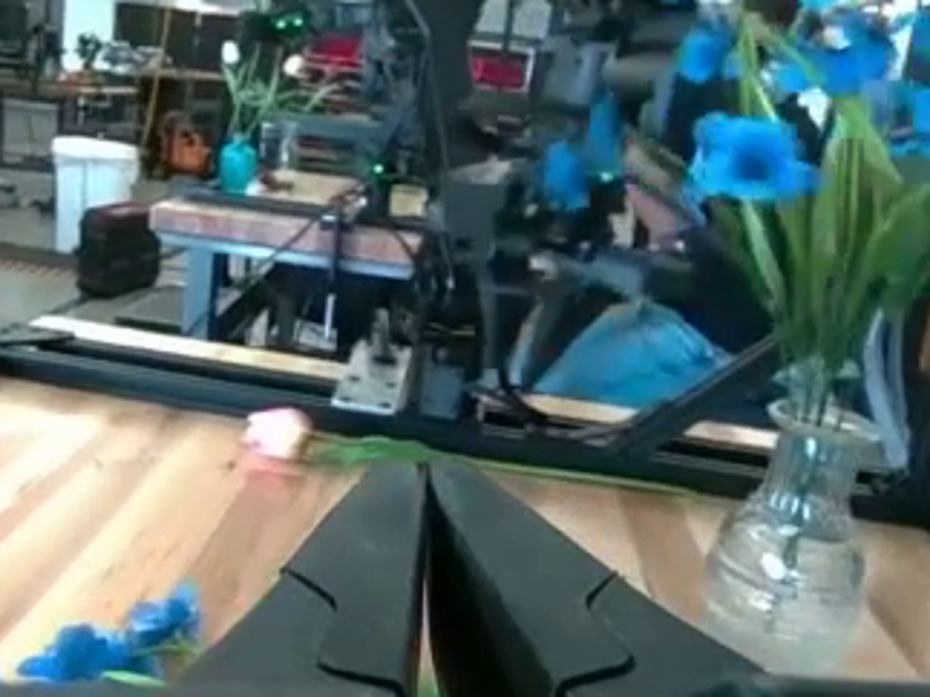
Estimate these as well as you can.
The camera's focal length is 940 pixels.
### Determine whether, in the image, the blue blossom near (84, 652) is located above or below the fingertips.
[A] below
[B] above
A

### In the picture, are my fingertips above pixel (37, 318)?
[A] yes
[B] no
B

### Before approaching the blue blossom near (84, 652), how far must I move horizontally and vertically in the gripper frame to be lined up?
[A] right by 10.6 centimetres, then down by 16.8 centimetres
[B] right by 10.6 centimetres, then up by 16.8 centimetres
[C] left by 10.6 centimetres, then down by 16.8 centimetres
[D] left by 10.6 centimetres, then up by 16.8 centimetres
C

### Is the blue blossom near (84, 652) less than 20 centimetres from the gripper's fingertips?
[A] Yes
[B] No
B

